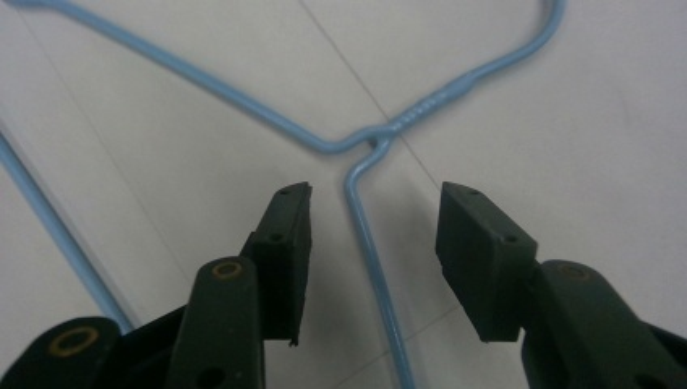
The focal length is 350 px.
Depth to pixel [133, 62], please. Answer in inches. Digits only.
5.2
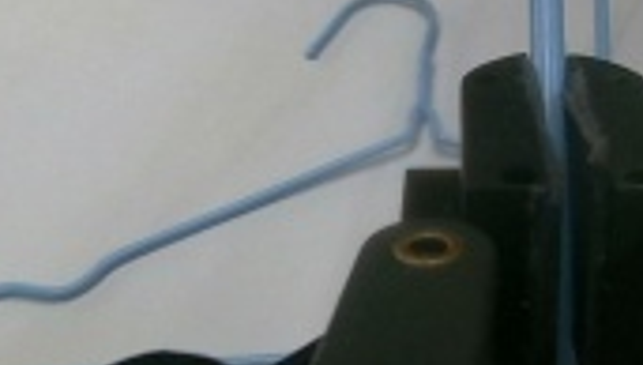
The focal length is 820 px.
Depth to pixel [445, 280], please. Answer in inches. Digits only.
2.9
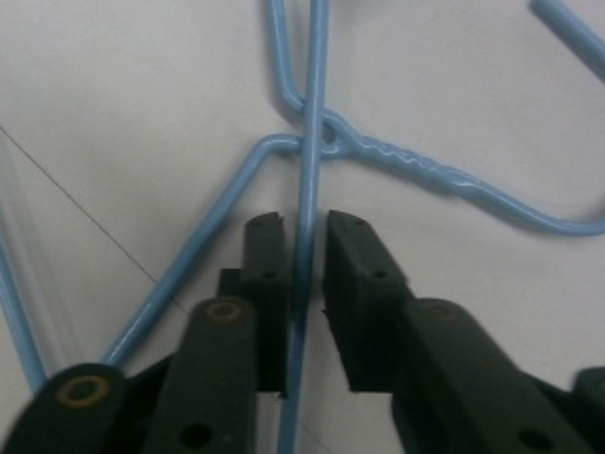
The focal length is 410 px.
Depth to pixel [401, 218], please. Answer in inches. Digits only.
4.5
